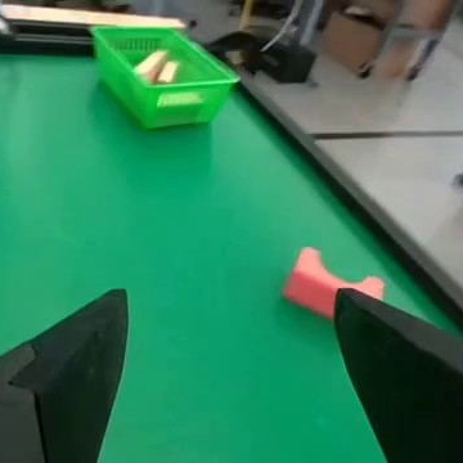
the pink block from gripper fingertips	20.3 centimetres
